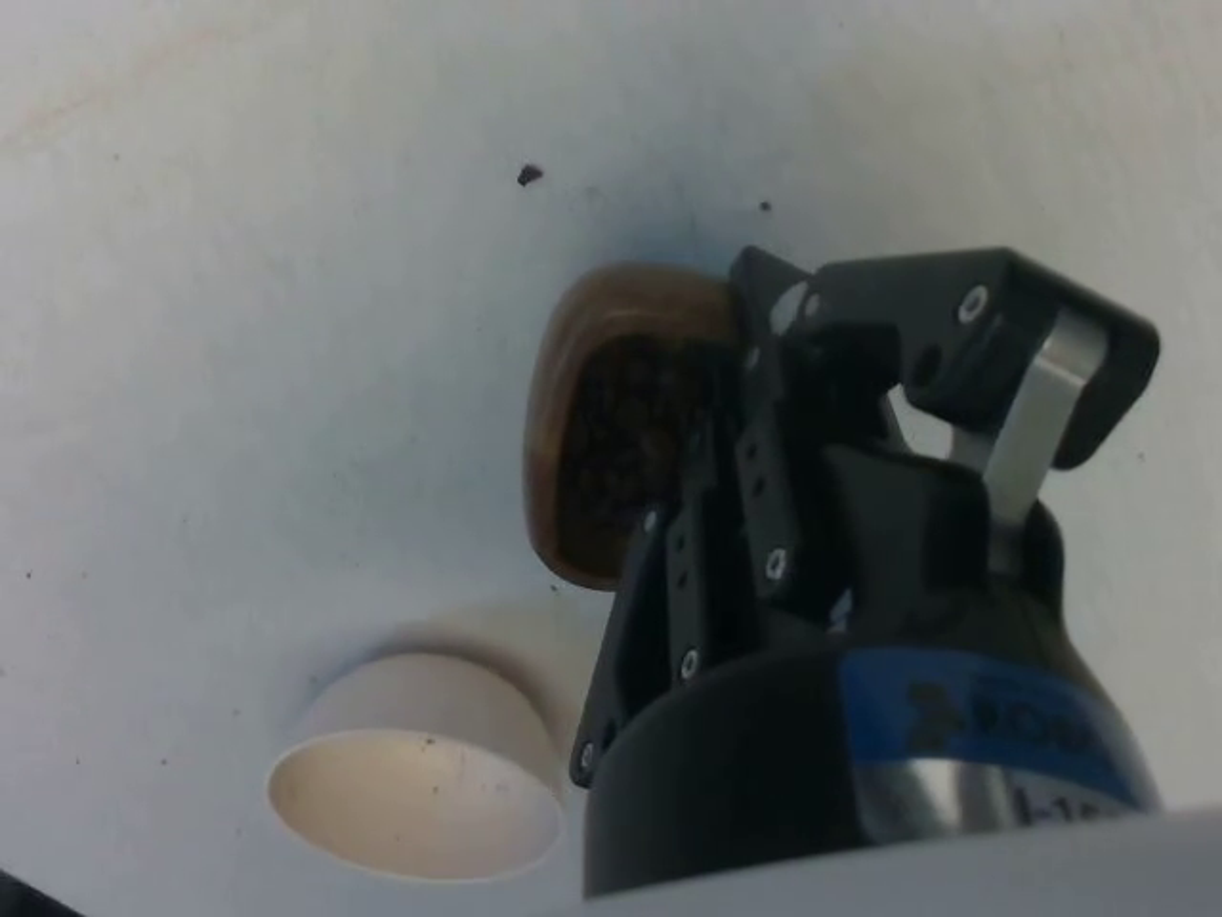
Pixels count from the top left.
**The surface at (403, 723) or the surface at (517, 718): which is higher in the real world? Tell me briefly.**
The surface at (403, 723) is higher.

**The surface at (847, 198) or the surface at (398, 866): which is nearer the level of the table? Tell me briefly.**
It's the surface at (847, 198).

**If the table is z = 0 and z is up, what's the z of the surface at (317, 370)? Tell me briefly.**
Its height is 0.00 meters.

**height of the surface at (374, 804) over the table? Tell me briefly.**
It's 0.03 meters up.

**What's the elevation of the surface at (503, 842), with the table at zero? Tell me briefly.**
Its height is 0.04 meters.

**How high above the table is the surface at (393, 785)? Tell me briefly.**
Its height is 0.02 meters.

